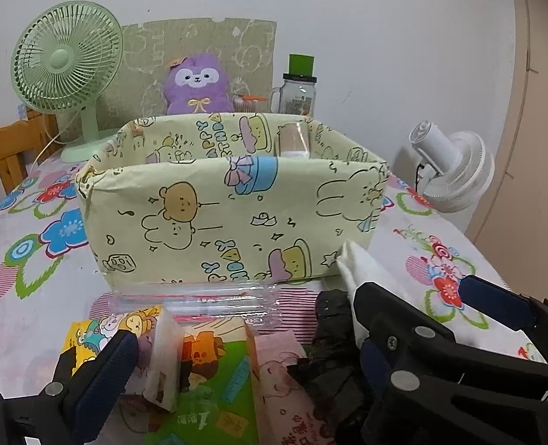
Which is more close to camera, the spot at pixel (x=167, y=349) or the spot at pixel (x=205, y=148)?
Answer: the spot at pixel (x=167, y=349)
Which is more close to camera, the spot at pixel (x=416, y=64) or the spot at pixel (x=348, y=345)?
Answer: the spot at pixel (x=348, y=345)
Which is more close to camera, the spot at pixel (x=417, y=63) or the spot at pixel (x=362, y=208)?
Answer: the spot at pixel (x=362, y=208)
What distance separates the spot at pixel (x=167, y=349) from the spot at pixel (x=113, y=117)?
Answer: roughly 63.8 cm
